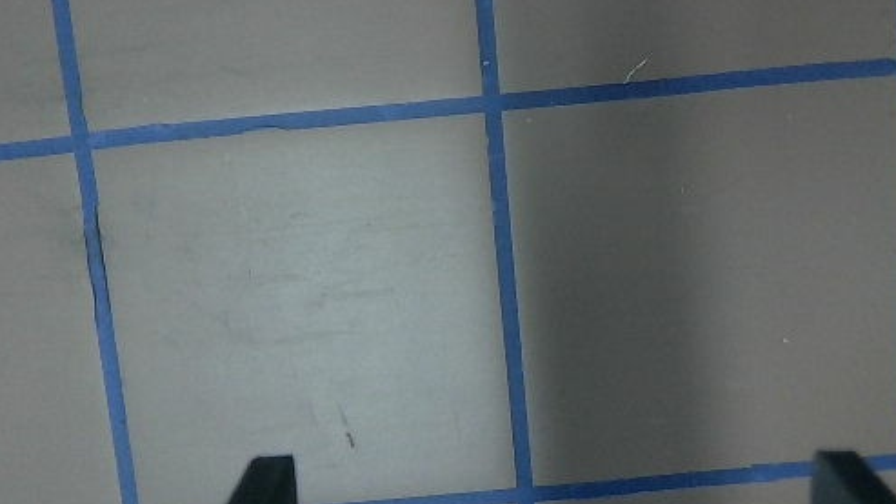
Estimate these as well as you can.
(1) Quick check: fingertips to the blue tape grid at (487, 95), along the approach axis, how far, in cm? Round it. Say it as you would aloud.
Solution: thirty-four centimetres
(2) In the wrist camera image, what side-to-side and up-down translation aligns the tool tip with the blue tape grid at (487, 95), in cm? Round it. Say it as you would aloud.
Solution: one centimetre to the left; seven centimetres up
